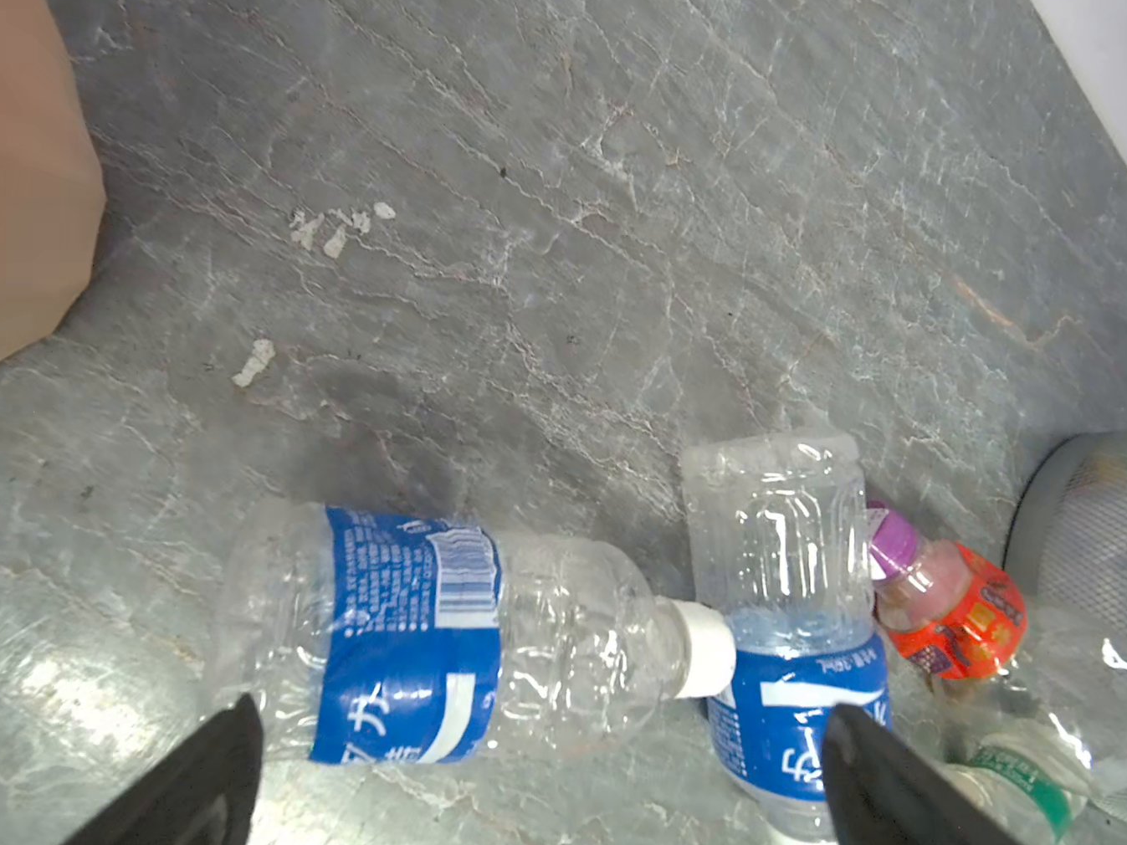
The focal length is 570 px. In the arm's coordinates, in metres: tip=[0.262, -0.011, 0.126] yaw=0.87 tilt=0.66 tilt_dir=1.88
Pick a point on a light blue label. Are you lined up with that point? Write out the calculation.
Light blue label: pixel (417, 648)
Going straight down, the gripper lands at: (433, 648)
Gap right in the image: about -0.005 m
Gap up in the image: about 0.000 m
Image right, in the arm's axes = (cos(yaw), sin(yaw)) = (cos(0.87), sin(0.87)) = (0.645, 0.764)
Image up, in the arm's axes = (-sin(yaw), cos(yaw)) = (-0.764, 0.645)
Move = gap right * image right + gap up * image up = -0.005 * (0.645, 0.764) + 0.000 * (-0.764, 0.645) = (-0.003, -0.004) m
Goal = tip + move = (0.262, -0.011) + (-0.003, -0.004) = (0.259, -0.015) m
Length of the move = sqrt((-0.003)^2 + (-0.004)^2) = 0.005 m
Lined up (within 0.02 m)? 0.005 < 0.02, so yes
